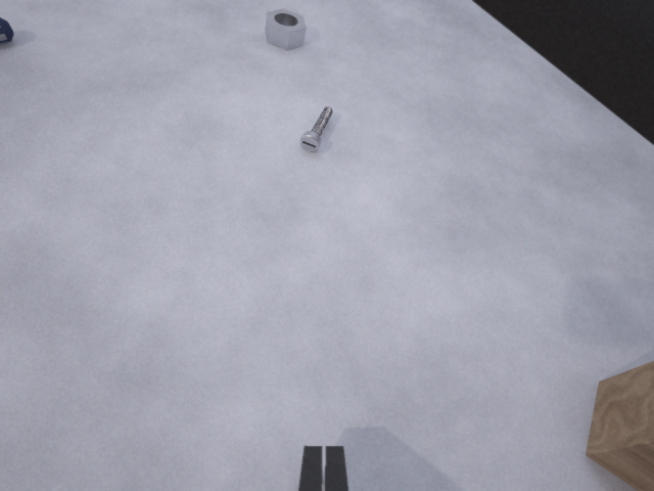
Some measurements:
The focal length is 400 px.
Question: Would the spot at pixel (337, 428) be more than 6.8 cm from the camera in this shot?
1. Yes
2. No
Answer: 1

Question: Would the nut at (284, 33) be more than 50 cm from the camera in this shot?
1. No
2. Yes
Answer: 1

Question: Would the spot at pixel (176, 214) be more than 10 cm from the camera in this shot?
1. Yes
2. No
Answer: 1

